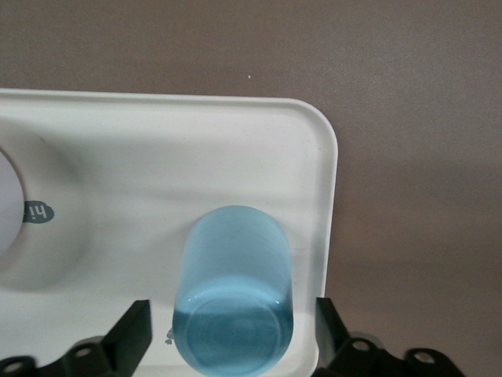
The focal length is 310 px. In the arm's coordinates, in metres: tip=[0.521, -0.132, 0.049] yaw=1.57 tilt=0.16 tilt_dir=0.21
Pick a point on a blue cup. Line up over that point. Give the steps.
Blue cup: at (234, 292)
Spot straight below the gripper: (234, 306)
Gap right in the image ~ 0.001 m
Gap up in the image ~ 0.028 m
Image right, in the arm's axes = (cos(yaw), sin(yaw)) = (cos(1.57), sin(1.57)) = (0.001, 1.000)
Image up, in the arm's axes = (-sin(yaw), cos(yaw)) = (-1.000, 0.001)
Move = gap right * image right + gap up * image up = 0.001 * (0.001, 1.000) + 0.028 * (-1.000, 0.001) = (-0.028, 0.001) m
New position = tip + move = (0.521, -0.132) + (-0.028, 0.001) = (0.493, -0.131) m
Distance to move = sqrt((-0.028)**2 + 0.001**2) = 0.028 m
Lined up before moving (within 0.02 m)? 0.028 >= 0.02, so no
